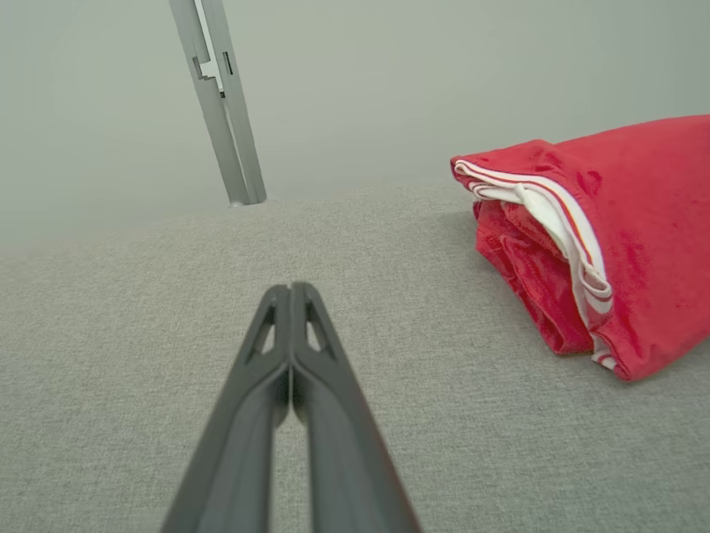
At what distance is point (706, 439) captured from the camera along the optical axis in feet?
0.75

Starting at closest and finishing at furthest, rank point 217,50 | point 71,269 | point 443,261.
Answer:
point 443,261 → point 71,269 → point 217,50

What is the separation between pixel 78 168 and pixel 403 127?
0.61 metres

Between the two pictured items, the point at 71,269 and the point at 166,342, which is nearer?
the point at 166,342

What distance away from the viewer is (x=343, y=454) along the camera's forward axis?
0.07 metres

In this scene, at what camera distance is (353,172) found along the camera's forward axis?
2.601 ft

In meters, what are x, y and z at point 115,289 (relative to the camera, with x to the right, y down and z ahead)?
(-0.215, 0.021, 0.364)

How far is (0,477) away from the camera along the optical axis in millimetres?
225

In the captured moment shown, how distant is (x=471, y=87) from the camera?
28.54 inches

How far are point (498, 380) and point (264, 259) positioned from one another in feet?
0.69

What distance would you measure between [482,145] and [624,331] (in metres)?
0.58

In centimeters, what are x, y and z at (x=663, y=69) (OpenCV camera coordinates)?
(46.6, -30.1, 73.4)

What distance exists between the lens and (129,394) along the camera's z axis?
266 millimetres

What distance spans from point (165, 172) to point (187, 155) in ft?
0.19

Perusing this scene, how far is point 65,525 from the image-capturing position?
0.20 meters

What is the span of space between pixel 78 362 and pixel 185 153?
55.4 centimetres

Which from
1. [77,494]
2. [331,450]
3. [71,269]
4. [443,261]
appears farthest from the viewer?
[71,269]

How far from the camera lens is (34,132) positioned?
0.71 m

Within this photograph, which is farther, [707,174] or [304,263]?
[304,263]

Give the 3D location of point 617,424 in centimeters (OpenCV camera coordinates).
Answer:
(12.7, 7.7, 23.7)

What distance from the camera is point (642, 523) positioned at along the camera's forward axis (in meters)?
0.20

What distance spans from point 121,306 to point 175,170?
503mm

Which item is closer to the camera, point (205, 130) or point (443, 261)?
point (443, 261)
